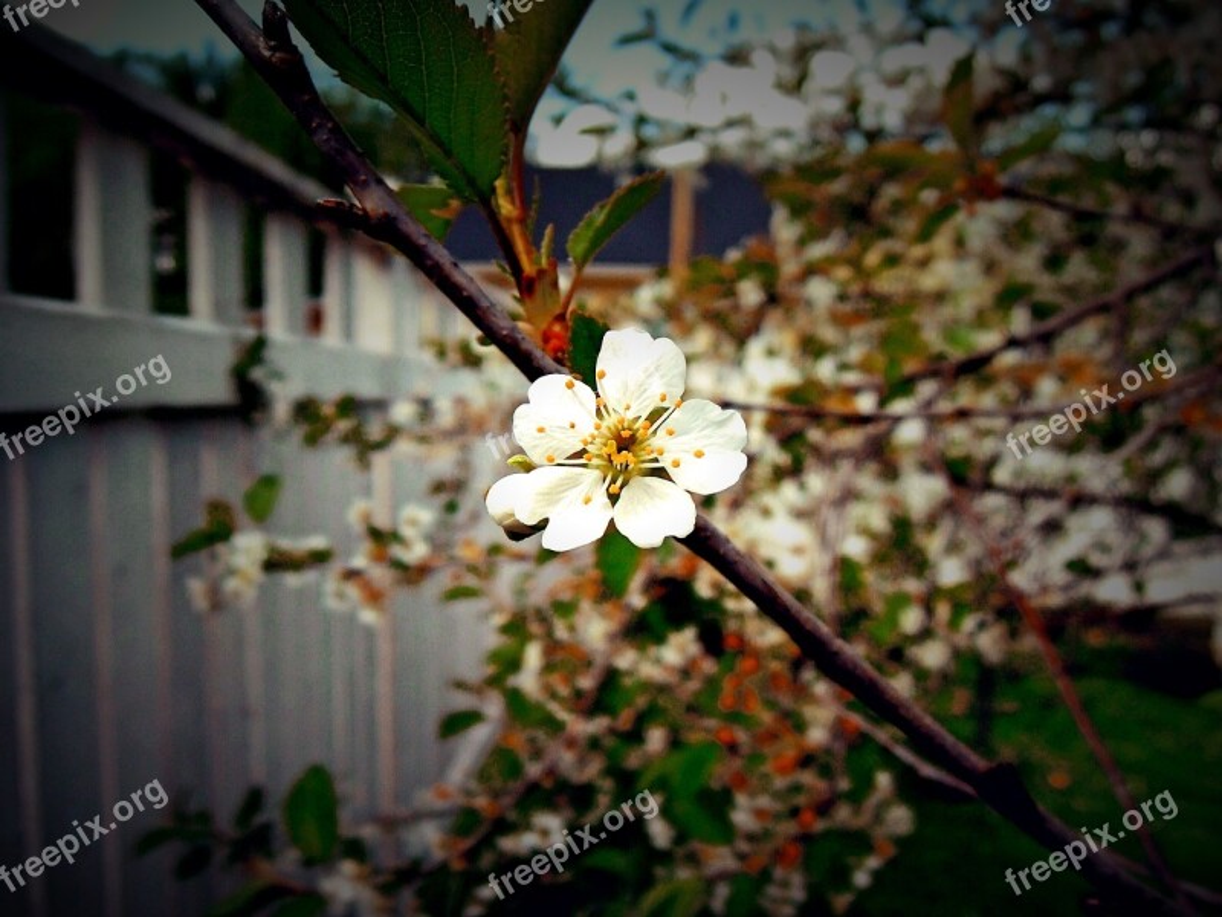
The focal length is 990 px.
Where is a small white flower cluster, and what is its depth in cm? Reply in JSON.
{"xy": [378, 561], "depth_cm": 43.1}
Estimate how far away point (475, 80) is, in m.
0.150
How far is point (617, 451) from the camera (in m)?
0.172
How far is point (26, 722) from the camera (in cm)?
33.0
